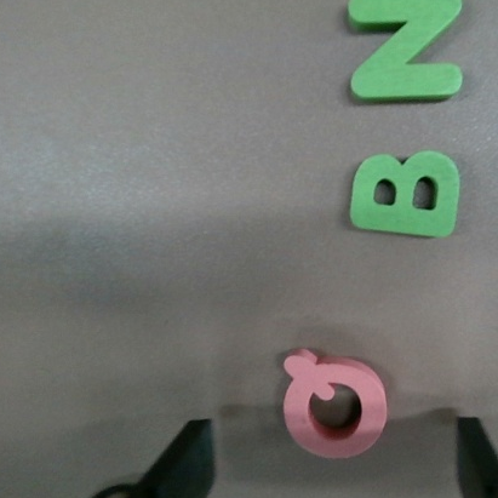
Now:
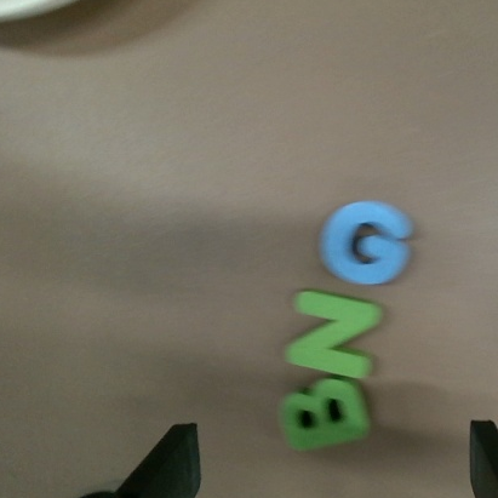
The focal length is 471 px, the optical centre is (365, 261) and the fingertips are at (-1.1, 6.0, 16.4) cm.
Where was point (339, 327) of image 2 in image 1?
[416, 29]
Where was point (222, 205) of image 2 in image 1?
out of view
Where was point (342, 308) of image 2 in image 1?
[413, 0]
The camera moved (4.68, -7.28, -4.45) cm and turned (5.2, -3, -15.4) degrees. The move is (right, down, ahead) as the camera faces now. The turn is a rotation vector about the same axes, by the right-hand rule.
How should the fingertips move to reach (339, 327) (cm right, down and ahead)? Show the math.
Same point in image 1: (416, 29)
Lens distortion: small
Without the rotation = (416, 29) rotated by (-5.2, 3, 15.4) degrees = (491, 102)
Shift in y = 102 − 327 = -225 px
Pixels from centre = 102 − 261 = -159 px
Depth = (focal length × move down − pixels from centre × move ahead) ÷ shift = (471 × (-7.28) − (-159) × (-4.45)) ÷ (-225) = (-3428.88 − 707.55) ÷ (-225) = -4136.43 ÷ (-225) = 18.4 cm
Right of the camera = (x − centre x) × depth ÷ focal length = (339 − 365) × 18.4 ÷ 471 = -1.0 cm
Down from the camera = (y − centre y) × depth ÷ focal length = (327 − 261) × 18.4 ÷ 471 = 2.6 cm
From the fingertips = (right, down, depth) − fingertips = (-1.0, 2.6, 18.4) − (-1.1, 6.0, 16.4) = (0.1, -3.4, 2.0) cm
Between the fingers? no
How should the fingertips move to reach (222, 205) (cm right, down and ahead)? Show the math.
Same point in image 1: out of view, so can't triangulate
Depth by eye ≈ 18.9 cm
Right of the camera = (x − centre x) × depth ÷ focal length = (222 − 365) × 18.9 ÷ 471 = -5.7 cm
Down from the camera = (y − centre y) × depth ÷ focal length = (205 − 261) × 18.9 ÷ 471 = -2.2 cm
From the fingertips = (right, down, depth) − fingertips = (-5.7, -2.2, 18.9) − (-1.1, 6.0, 16.4) = (-4.6, -8.2, 2.5) cm
Between the fingers? no
